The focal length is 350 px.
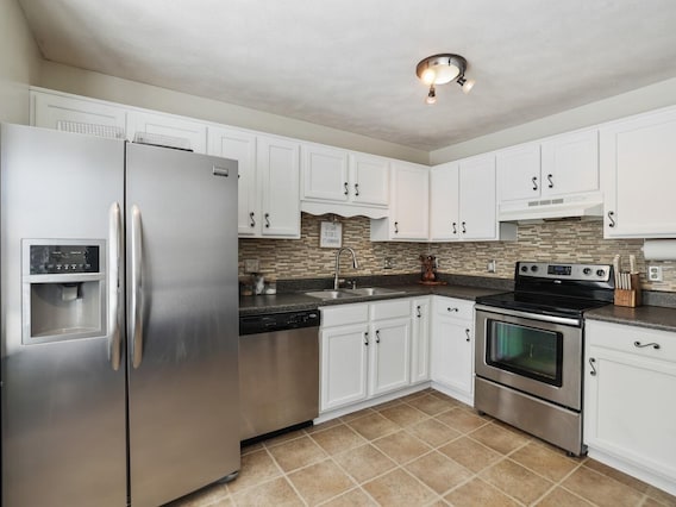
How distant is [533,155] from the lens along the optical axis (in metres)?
2.72

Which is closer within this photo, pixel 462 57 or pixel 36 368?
pixel 36 368

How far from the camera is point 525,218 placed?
2746 mm

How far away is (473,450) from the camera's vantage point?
88.3 inches

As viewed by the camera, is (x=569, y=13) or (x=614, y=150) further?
(x=614, y=150)

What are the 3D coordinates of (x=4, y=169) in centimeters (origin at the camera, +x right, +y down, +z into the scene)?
(-130, -33, 144)

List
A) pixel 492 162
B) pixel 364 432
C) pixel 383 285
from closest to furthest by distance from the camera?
pixel 364 432, pixel 492 162, pixel 383 285

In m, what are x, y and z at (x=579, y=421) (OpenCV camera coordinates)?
(1.48, 1.03, 2.10)

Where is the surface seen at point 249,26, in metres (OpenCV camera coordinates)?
(-0.45, -1.17, 1.83)

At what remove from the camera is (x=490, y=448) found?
2.27 meters

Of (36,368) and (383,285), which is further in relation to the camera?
(383,285)

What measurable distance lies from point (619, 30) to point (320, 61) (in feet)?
5.23

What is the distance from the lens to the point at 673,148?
2.01 meters

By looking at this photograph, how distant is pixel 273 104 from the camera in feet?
9.24

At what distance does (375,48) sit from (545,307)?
194 cm

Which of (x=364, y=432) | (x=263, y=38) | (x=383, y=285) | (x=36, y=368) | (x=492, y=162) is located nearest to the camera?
(x=36, y=368)

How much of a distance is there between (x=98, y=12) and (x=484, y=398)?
11.0 ft

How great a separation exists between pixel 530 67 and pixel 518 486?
2.45 m

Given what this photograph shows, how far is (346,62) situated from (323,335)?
1811 mm

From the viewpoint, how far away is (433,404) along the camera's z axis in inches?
115

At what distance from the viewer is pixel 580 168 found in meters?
2.44

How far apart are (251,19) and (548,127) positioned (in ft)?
8.21

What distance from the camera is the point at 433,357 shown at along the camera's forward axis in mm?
3140
